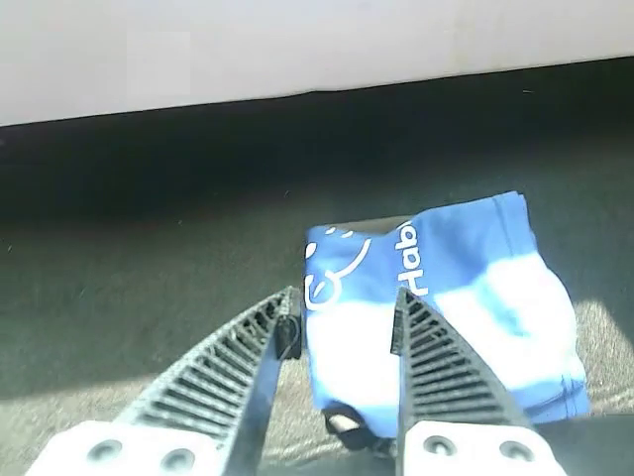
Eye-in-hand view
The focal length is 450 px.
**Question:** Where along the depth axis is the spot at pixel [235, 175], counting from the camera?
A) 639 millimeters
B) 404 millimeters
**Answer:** B)

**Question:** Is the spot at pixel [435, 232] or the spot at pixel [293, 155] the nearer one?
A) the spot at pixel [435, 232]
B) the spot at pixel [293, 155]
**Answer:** A)

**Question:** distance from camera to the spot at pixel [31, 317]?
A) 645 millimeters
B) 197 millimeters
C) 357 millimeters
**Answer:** C)

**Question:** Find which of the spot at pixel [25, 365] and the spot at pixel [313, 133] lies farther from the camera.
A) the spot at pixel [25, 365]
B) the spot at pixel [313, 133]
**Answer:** B)

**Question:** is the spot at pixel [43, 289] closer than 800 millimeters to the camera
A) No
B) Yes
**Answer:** B)

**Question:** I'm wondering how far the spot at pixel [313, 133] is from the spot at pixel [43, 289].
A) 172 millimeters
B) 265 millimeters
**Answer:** B)

